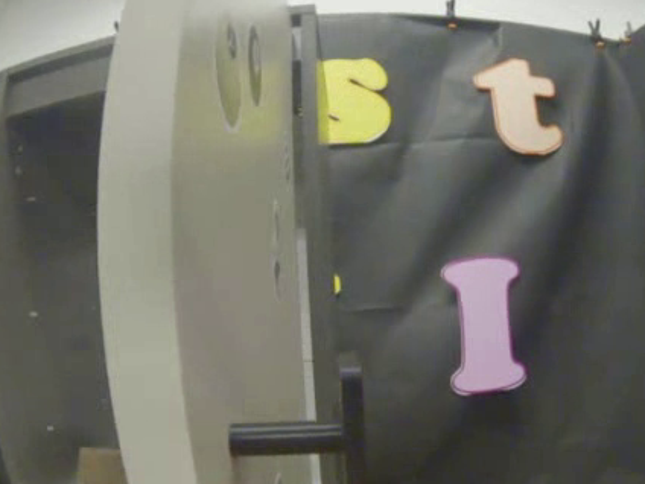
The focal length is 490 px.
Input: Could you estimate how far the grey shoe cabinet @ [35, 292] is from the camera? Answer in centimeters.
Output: 56.9 centimeters.
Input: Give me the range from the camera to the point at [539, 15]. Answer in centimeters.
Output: 106.0 centimeters.
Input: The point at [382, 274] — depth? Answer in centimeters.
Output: 98.1 centimeters.
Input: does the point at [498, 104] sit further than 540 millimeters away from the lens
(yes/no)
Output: Yes.
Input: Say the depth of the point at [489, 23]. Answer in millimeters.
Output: 1061 millimeters.
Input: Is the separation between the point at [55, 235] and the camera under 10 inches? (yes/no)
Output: No.
